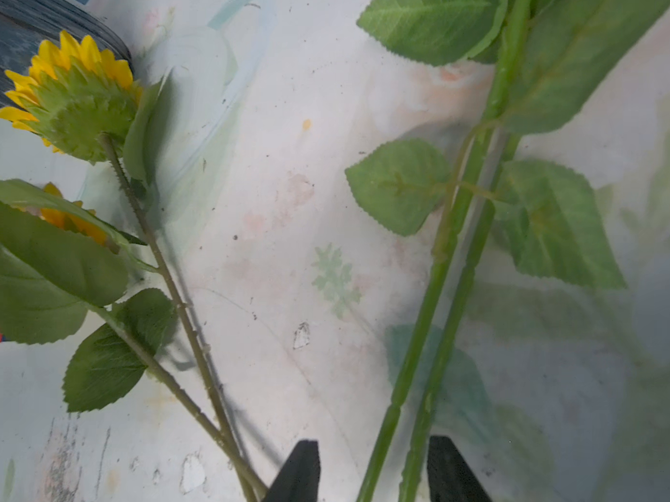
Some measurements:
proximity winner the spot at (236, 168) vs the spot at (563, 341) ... spot at (563, 341)
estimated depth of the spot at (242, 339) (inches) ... 7
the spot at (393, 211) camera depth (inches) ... 5
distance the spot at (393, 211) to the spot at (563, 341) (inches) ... 3
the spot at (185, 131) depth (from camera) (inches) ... 10
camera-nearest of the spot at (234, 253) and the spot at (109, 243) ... spot at (234, 253)
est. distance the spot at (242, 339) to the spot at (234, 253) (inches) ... 2
